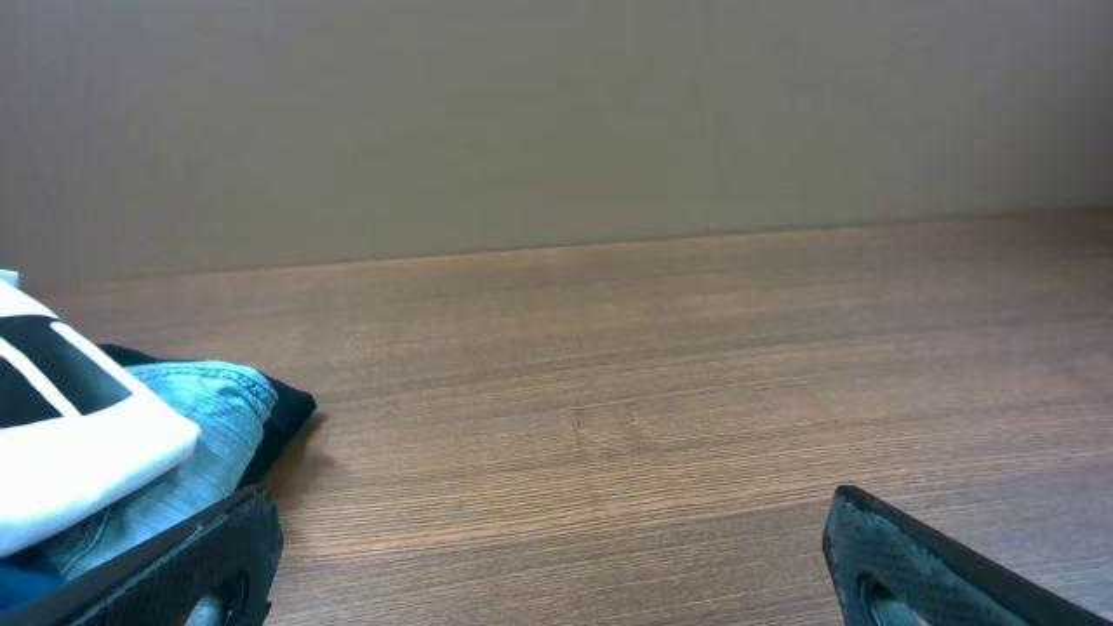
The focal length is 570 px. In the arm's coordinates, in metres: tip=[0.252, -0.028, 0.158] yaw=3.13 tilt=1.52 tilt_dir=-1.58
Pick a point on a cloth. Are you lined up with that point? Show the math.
Cloth: pixel (94, 437)
Spot straight below the gripper: below the image
Error right in the image ≈ -0.196 m
Error up in the image ≈ 0.112 m
Image right, in the arm's axes = (cos(yaw), sin(yaw)) = (cos(3.13), sin(3.13)) = (-1.000, 0.012)
Image up, in the arm's axes = (-sin(yaw), cos(yaw)) = (-0.012, -1.000)
Move = error right × image right + error up × image up = -0.196 × (-1.000, 0.012) + 0.112 × (-0.012, -1.000) = (0.195, -0.114) m
New position = tip + move = (0.252, -0.028) + (0.195, -0.114) = (0.447, -0.142) m
Length of the move = √(0.195² + (-0.114)²) = 0.226 m
Lined up (within 0.02 m)? 0.226 ≥ 0.02, so no
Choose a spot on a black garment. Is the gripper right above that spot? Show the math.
Black garment: pixel (296, 406)
Spot straight below the gripper: below the image
Error right in the image ≈ -0.165 m
Error up in the image ≈ 0.212 m
Image right, in the arm's axes = (cos(yaw), sin(yaw)) = (cos(3.13), sin(3.13)) = (-1.000, 0.012)
Image up, in the arm's axes = (-sin(yaw), cos(yaw)) = (-0.012, -1.000)
Move = error right × image right + error up × image up = -0.165 × (-1.000, 0.012) + 0.212 × (-0.012, -1.000) = (0.162, -0.214) m
New position = tip + move = (0.252, -0.028) + (0.162, -0.214) = (0.414, -0.242) m
Length of the move = √(0.162² + (-0.214)²) = 0.268 m
Lined up (within 0.02 m)? 0.268 ≥ 0.02, so no
